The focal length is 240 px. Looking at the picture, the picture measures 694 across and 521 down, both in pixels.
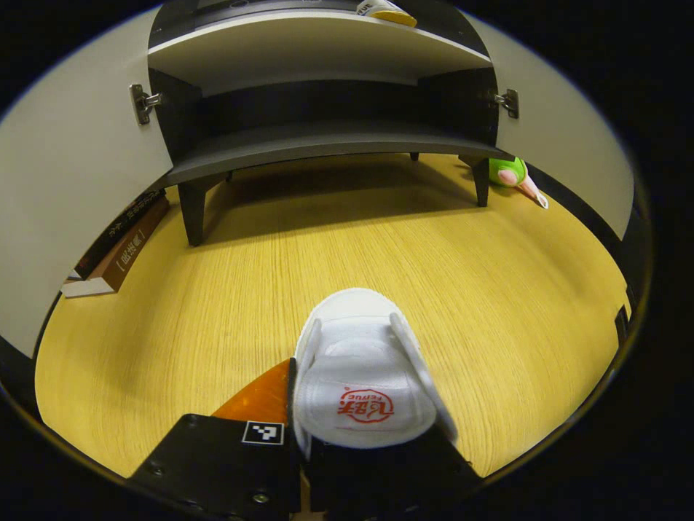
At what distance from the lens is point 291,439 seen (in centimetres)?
6.2

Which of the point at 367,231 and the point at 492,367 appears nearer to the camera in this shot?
the point at 492,367

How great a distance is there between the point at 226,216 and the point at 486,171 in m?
0.411

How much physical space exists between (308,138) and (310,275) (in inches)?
6.62

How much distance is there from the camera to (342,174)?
0.420 m

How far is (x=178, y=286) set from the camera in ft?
0.695

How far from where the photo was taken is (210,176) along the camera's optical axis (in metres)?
0.212

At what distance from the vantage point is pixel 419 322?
0.600 ft

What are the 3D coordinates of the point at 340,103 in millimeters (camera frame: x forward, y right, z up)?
(360, 2, 351)

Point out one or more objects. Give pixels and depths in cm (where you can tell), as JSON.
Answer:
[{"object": "cabinet", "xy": [313, 140], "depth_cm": 21.2}, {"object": "wooden table", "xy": [255, 289], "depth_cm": 21.3}, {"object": "white shoe", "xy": [360, 377]}]

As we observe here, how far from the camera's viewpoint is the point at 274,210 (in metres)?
0.326

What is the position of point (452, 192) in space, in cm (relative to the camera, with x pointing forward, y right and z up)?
(37.3, 19.4, 13.7)

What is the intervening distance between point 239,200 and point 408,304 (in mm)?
329

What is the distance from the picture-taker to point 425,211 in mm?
316

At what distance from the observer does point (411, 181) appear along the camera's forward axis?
39.7 centimetres

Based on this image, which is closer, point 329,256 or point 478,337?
point 478,337

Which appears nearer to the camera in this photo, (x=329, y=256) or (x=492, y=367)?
(x=492, y=367)

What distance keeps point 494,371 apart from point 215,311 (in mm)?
258
